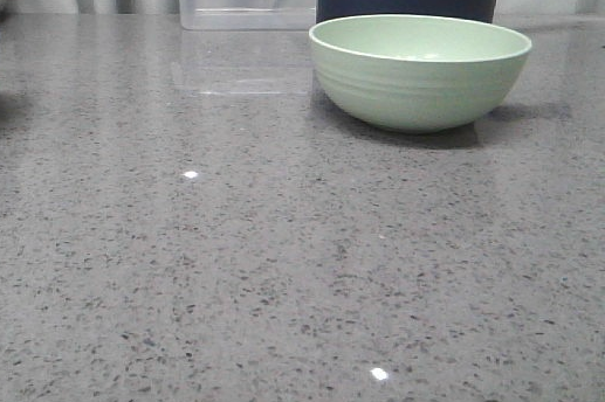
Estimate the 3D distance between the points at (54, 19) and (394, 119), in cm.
54.8
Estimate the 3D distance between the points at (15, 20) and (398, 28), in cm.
52.4
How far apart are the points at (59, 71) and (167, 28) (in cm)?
15.8
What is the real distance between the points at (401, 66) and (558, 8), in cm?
58.0
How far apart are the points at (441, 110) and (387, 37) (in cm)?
12.3
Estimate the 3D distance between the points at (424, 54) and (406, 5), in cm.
6.9
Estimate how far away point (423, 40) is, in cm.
42.8
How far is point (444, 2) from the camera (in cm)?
47.4
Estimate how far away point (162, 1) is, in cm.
77.0
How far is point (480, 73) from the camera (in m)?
0.32
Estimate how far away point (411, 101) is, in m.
0.32
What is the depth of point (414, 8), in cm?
47.3
